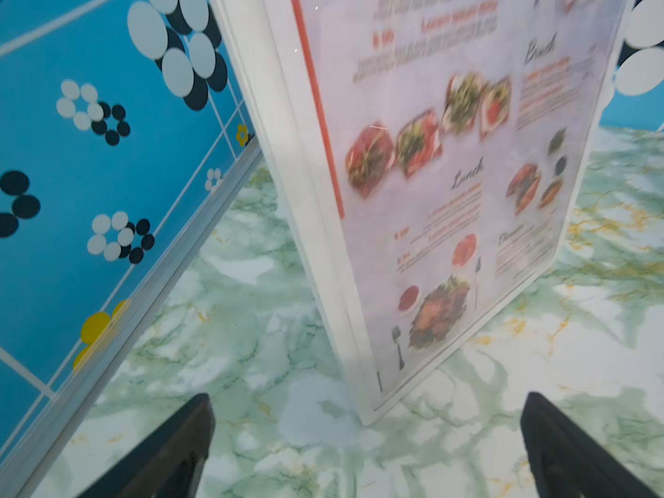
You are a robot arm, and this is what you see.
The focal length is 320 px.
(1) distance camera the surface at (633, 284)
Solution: The distance between the camera and the surface at (633, 284) comes out to 26.9 cm.
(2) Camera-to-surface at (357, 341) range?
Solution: The camera is separated from the surface at (357, 341) by 18.8 cm.
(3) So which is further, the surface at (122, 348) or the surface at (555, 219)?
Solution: Between the surface at (122, 348) and the surface at (555, 219), the greater distance from the camera belongs to the surface at (122, 348).
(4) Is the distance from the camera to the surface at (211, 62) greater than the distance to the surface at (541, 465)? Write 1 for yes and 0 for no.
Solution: 1
